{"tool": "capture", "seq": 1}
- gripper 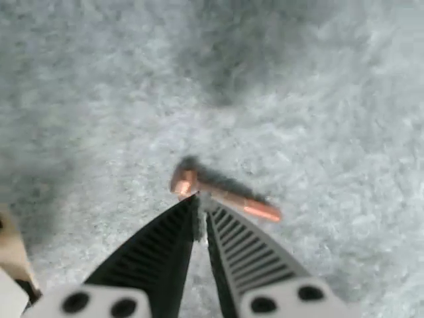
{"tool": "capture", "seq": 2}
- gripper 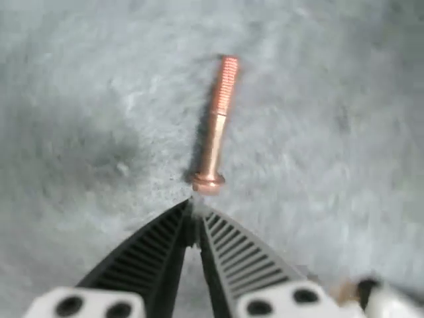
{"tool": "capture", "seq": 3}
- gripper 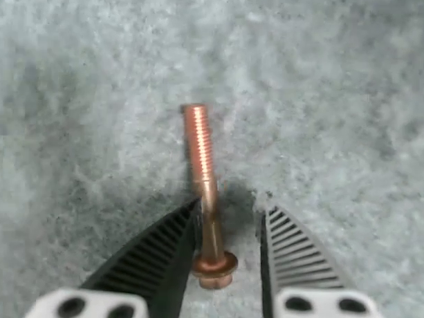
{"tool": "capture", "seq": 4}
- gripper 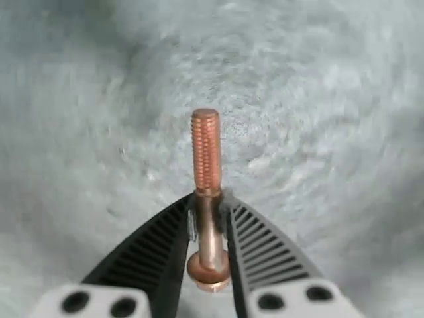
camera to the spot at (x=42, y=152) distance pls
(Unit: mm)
194
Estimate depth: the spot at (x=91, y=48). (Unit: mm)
174
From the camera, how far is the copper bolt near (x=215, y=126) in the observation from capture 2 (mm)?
157
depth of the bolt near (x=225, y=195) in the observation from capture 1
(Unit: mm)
177
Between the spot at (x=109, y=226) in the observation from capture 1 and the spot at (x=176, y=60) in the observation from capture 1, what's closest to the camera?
spot at (x=176, y=60) in the observation from capture 1
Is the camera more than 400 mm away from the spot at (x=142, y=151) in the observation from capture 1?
No
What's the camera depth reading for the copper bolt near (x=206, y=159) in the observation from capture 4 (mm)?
119
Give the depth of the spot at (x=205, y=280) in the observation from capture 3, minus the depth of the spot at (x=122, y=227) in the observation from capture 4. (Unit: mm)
-83
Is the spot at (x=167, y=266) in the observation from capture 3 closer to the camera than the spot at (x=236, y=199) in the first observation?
Yes
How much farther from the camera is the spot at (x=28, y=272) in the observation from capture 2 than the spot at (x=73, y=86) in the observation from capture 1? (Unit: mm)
63
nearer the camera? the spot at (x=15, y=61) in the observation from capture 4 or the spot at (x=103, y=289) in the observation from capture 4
spot at (x=103, y=289) in the observation from capture 4
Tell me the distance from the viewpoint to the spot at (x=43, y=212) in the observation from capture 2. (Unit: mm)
191
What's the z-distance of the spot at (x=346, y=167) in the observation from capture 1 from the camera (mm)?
189
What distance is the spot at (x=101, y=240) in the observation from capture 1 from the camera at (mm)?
181
